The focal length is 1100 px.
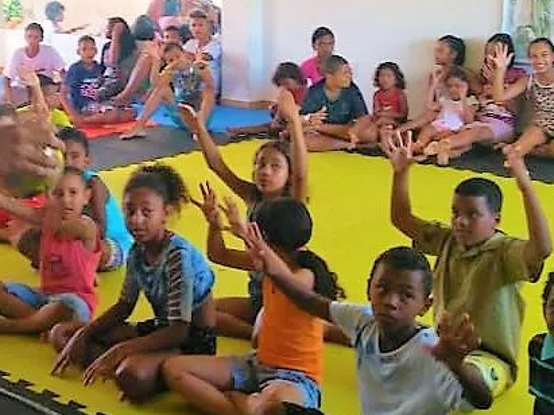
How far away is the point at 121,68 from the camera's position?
11139mm

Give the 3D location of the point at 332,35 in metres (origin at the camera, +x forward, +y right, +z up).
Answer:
(9.87, 0.50, 1.55)

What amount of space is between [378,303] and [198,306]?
1208mm

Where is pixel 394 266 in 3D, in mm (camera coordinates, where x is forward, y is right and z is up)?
(3097, 330, -165)

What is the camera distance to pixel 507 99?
874 centimetres

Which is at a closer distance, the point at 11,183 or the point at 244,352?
the point at 11,183

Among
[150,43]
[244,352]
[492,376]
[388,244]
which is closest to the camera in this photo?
[492,376]

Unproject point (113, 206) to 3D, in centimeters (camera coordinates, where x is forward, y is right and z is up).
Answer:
(580, -86, 0)

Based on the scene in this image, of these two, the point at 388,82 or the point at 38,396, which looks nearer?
the point at 38,396

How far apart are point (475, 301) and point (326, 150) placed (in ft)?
16.6

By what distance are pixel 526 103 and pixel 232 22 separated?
3.45 m

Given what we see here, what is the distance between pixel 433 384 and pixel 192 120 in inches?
90.2

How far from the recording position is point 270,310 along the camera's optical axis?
3.88 meters

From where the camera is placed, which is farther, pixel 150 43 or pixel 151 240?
pixel 150 43

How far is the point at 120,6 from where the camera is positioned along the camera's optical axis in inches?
525

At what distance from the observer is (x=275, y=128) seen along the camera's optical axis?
30.9 ft

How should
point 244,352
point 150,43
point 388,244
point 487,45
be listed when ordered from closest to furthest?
point 244,352 → point 388,244 → point 487,45 → point 150,43

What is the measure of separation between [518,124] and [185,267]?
5418mm

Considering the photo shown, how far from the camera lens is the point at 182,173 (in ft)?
26.3

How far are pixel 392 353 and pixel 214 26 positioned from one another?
8.85m

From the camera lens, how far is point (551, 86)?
8.56 m

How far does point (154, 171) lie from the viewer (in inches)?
166

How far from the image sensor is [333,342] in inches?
184
